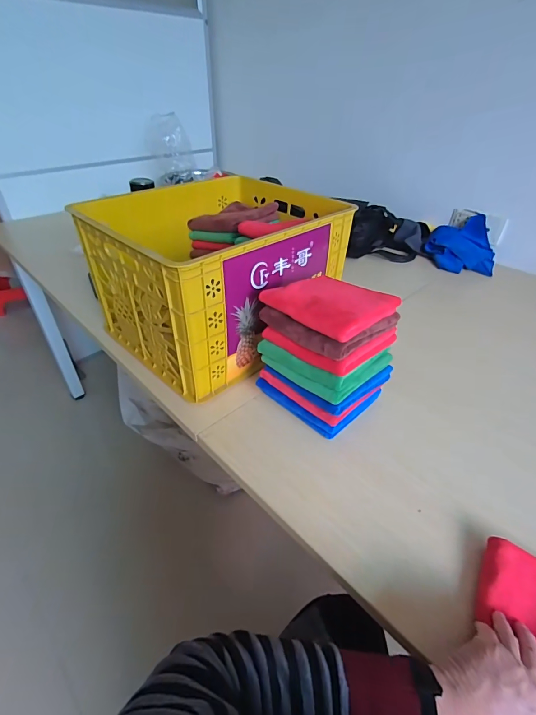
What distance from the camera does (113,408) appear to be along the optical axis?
198.8cm

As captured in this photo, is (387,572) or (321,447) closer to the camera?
(387,572)

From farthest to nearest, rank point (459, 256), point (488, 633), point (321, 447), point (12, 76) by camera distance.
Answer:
point (12, 76) → point (459, 256) → point (321, 447) → point (488, 633)

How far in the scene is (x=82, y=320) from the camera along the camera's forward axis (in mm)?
2104

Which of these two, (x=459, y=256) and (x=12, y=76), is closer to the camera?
(x=459, y=256)

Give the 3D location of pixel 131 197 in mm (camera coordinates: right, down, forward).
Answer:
(-315, -371, 832)

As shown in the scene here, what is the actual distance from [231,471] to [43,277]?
1.848m

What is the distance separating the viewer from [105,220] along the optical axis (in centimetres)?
79.6

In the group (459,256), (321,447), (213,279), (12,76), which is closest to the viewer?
(213,279)

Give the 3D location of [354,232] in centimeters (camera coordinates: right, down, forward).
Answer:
(34.4, -49.5, 142.3)

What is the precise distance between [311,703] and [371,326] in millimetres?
438

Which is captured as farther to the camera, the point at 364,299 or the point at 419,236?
the point at 419,236

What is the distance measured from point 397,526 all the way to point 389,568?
66 millimetres

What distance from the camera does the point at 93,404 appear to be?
1.974m

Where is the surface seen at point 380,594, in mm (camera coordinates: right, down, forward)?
(139, 293, 444)

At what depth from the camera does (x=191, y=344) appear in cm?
61.4

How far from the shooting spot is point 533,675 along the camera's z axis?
1.095ft

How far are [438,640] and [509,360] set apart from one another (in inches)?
25.66

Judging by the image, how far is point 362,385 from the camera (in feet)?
1.985

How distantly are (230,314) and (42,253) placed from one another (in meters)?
1.674

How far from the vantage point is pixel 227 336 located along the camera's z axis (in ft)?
2.161

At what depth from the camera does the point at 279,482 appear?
0.577 m

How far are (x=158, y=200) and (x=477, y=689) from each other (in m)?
1.001
